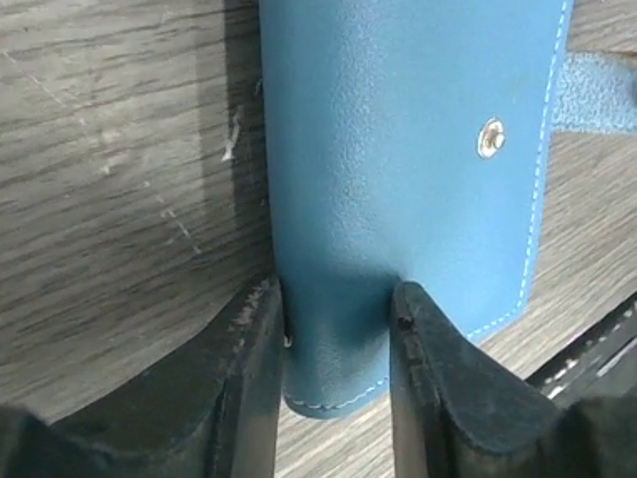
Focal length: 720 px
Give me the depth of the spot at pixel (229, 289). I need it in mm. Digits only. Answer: 150
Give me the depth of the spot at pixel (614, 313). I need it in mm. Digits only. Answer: 295
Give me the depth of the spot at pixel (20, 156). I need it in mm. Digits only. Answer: 114
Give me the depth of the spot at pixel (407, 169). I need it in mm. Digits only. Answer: 137
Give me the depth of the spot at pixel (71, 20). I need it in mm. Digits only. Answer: 112
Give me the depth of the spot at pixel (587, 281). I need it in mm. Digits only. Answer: 260
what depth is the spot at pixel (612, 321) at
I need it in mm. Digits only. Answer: 290
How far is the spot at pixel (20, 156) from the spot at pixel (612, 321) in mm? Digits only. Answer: 247
